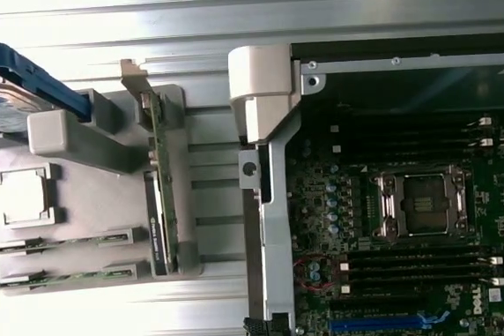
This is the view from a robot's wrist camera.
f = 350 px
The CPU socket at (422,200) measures 8.5 centimetres across.
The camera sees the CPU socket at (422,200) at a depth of 34.5 centimetres.
